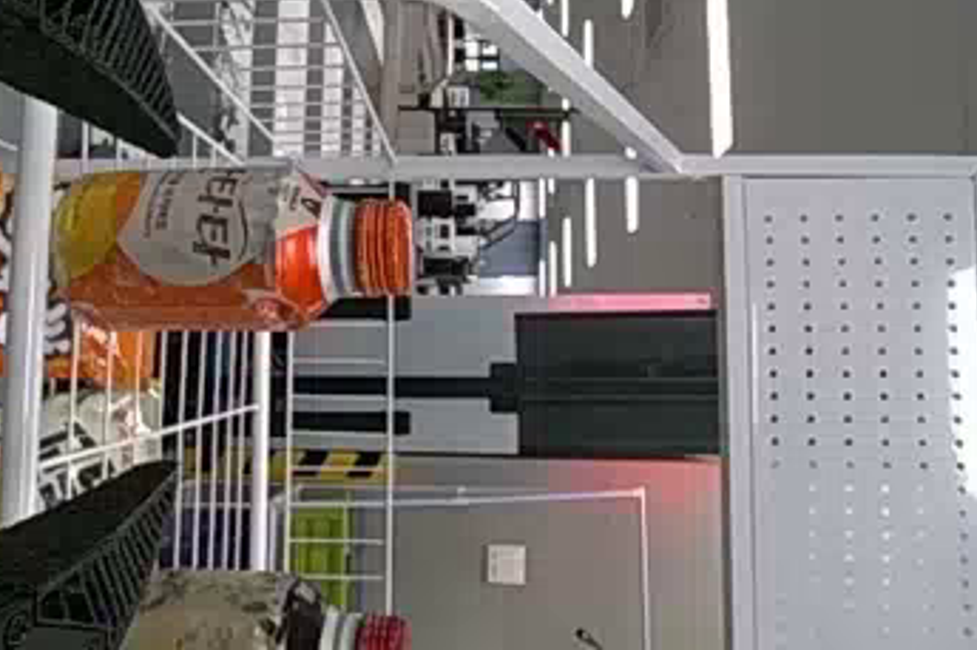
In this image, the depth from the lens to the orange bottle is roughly 21.7 cm.
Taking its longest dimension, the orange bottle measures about 13.0 cm.
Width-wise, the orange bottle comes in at 5.8 cm.
